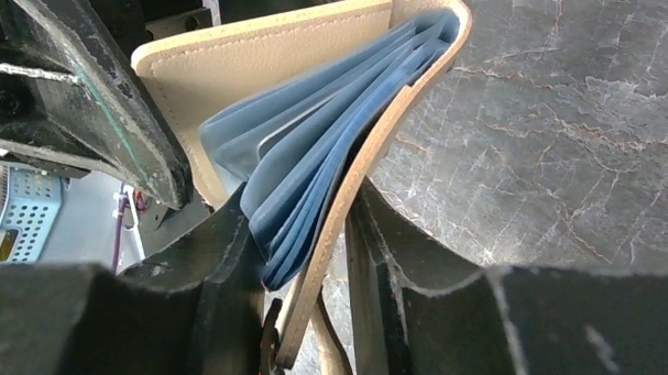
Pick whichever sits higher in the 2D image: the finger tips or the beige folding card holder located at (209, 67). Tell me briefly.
In the 2D image, the beige folding card holder located at (209, 67) appears higher than the finger tips.
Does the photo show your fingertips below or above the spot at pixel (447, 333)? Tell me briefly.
In the photo, the fingertips are above the spot at pixel (447, 333).
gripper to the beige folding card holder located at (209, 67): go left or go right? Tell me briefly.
Left, judging by the image.
